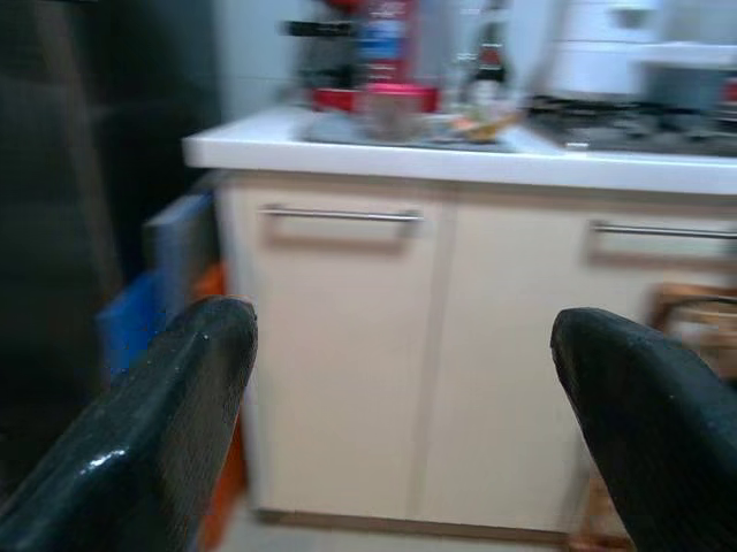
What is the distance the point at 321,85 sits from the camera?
0.91 meters

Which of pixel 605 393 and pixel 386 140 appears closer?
pixel 605 393

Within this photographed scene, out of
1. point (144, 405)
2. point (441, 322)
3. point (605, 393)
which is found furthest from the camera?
point (441, 322)

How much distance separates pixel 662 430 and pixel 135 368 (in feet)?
0.25

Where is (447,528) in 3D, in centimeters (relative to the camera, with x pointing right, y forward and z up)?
(14.7, 91.7, -49.8)

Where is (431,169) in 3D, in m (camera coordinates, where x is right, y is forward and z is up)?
(0.074, 0.593, 0.133)

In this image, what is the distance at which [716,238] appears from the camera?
1.998 ft

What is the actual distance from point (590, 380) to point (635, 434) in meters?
0.01

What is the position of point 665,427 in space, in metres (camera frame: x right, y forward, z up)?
(0.041, 0.066, -0.022)

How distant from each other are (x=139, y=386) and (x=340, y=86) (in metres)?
0.94

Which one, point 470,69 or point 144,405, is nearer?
point 144,405

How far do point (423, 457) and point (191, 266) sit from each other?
514 mm

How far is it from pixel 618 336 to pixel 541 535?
3.306ft

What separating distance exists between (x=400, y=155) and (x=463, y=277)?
0.641 feet

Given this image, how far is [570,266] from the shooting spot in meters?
0.65

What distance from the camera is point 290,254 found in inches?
26.12

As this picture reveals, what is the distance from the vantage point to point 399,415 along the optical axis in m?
0.79

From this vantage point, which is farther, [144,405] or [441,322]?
[441,322]

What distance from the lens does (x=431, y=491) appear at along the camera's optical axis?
866 mm

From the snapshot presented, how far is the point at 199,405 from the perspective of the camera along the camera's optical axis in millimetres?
71

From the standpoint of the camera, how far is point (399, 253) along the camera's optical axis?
0.66m

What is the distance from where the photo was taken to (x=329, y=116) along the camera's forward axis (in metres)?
0.79

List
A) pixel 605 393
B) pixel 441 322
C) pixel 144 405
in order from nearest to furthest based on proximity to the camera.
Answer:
pixel 144 405, pixel 605 393, pixel 441 322
